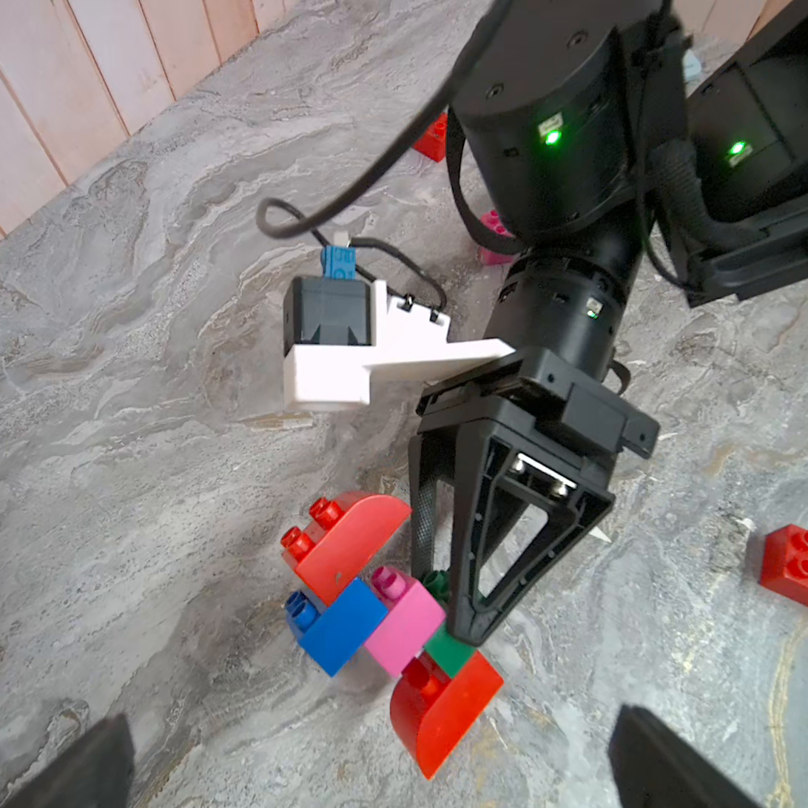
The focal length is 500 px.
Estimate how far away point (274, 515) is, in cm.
29.9
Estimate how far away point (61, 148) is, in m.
0.409
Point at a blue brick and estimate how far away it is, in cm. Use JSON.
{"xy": [334, 630], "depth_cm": 17.4}
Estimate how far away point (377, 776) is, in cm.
24.2
